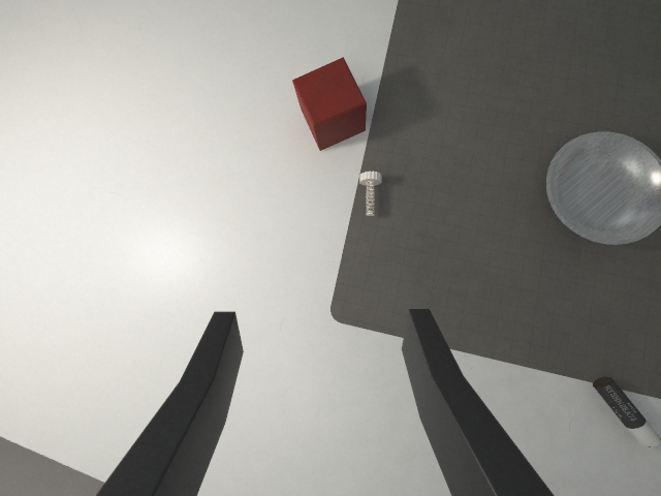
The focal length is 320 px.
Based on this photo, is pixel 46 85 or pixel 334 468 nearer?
pixel 334 468

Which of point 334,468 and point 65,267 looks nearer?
point 334,468

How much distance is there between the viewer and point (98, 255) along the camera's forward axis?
0.998 feet

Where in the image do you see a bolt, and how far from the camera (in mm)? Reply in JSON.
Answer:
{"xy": [370, 184], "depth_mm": 279}

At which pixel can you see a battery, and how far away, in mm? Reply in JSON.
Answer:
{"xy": [627, 412], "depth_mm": 237}

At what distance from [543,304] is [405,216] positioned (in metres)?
0.13

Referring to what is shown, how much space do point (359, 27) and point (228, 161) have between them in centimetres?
18.5

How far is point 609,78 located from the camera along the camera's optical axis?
11.38 inches

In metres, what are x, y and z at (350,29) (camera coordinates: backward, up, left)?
(-0.318, 0.216, -0.020)

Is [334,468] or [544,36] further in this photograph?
[544,36]

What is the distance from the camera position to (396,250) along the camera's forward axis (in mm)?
282

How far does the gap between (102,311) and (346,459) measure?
25.2 cm

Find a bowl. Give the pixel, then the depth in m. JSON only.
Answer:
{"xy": [606, 187], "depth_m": 0.272}

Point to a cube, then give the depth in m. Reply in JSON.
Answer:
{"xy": [332, 103], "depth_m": 0.257}

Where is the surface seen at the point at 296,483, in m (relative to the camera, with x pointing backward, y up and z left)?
(-0.262, -0.191, 0.027)

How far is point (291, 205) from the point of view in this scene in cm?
29.6

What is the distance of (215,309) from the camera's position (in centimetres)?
28.8

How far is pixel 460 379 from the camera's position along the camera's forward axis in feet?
0.30

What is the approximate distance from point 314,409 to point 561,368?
0.20 metres

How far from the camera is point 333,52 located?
0.32 m

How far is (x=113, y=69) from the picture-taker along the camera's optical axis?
33.3 centimetres
